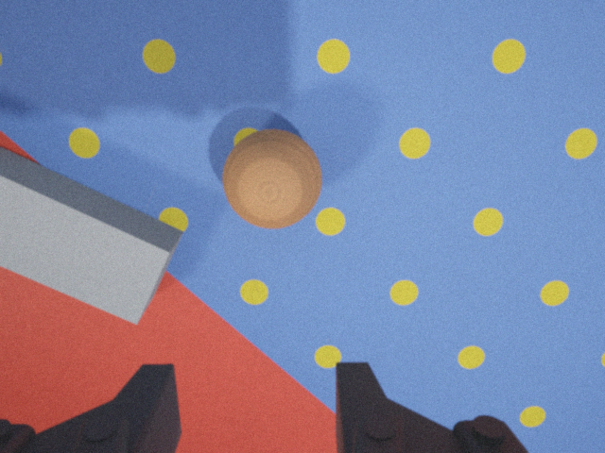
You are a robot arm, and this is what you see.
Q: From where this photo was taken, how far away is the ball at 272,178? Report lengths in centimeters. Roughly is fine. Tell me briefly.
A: The ball at 272,178 sits 19 cm from the camera.
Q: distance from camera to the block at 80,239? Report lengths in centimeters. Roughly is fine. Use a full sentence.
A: Looking through the camera, the block at 80,239 is about 21 cm away.
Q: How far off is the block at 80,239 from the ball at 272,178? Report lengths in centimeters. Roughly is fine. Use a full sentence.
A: The ball at 272,178 and the block at 80,239 sit about 9 cm from each other.
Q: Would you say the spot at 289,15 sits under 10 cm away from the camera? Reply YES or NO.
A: NO
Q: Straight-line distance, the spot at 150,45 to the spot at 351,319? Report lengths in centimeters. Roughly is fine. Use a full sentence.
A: The vector from the spot at 150,45 to the spot at 351,319 has a length of 15 cm.
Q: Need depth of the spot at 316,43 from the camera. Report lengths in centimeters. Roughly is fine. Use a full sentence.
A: Measured from the camera, the spot at 316,43 is 21 cm away.
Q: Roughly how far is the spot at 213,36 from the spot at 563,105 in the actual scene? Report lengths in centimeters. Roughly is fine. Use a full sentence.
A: A string stretched from the spot at 213,36 to the spot at 563,105 would measure 15 cm.
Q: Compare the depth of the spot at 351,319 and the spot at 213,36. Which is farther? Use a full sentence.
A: Between the spot at 351,319 and the spot at 213,36, the more distant from the lens is the spot at 351,319.
